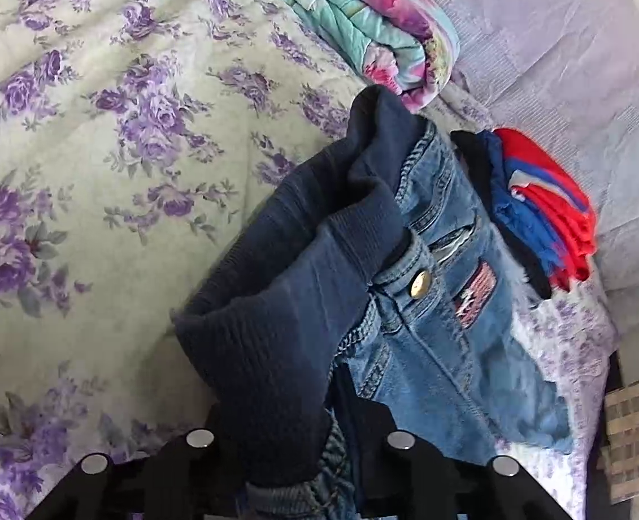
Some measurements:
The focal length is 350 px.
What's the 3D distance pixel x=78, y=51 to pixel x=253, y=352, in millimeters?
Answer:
Roughly 169 millimeters.
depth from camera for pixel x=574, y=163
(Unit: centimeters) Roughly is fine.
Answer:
Approximately 65 centimeters.
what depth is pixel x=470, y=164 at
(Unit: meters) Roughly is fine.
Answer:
Maybe 0.47 meters.
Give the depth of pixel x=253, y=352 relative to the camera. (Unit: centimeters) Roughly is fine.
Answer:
9 centimeters or so.
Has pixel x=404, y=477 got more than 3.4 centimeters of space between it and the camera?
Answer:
Yes
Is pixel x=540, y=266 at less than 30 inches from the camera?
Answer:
Yes
